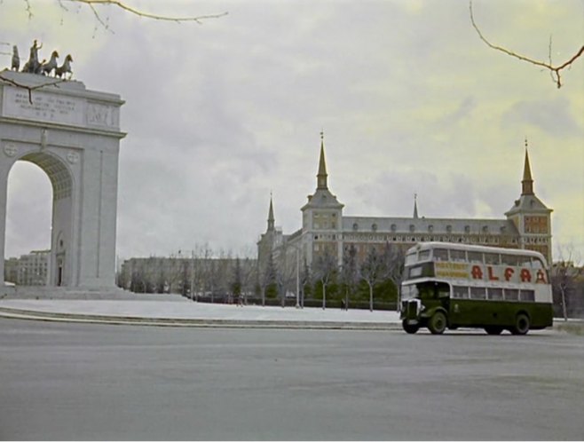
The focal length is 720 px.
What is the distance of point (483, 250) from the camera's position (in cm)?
2867

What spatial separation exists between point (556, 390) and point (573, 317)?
55.9 meters

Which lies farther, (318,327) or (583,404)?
(318,327)

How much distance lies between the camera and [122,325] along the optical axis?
28.6 metres

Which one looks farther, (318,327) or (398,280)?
(398,280)

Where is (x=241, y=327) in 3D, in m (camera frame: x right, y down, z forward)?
(-2.05, 4.33, 29.27)

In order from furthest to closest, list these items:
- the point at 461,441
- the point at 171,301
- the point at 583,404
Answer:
the point at 171,301 > the point at 583,404 > the point at 461,441

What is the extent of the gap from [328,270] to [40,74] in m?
37.4

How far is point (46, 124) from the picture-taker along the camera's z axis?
169 ft

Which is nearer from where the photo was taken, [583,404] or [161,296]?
[583,404]

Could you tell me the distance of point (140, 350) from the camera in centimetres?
1567

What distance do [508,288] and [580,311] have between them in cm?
3640

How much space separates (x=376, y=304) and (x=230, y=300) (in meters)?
19.1

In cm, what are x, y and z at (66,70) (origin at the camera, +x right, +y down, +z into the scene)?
(-1635, -1089, 5194)

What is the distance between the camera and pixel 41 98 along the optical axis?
51.1 m

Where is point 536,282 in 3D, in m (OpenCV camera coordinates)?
(10.12, 2.55, 29.70)

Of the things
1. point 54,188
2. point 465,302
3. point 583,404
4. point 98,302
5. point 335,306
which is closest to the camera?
point 583,404

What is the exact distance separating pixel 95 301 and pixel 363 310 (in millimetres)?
25946

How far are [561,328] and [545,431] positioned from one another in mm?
31717

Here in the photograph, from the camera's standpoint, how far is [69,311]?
3466 cm

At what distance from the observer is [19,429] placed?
248 inches

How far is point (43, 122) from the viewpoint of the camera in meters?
51.2

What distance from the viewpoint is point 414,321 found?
27.5 m
